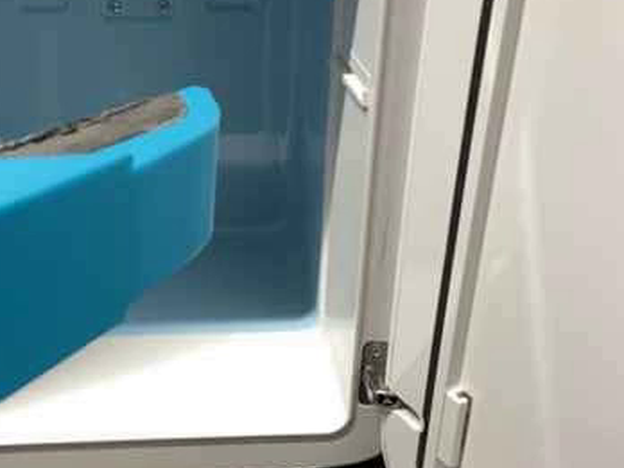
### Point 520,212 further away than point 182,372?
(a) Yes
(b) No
(b)

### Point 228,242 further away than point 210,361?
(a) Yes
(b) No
(a)

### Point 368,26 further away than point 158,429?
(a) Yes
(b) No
(b)

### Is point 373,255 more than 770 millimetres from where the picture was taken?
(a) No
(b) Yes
(a)

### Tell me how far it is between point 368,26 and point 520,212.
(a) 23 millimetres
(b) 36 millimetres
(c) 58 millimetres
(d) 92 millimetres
(d)

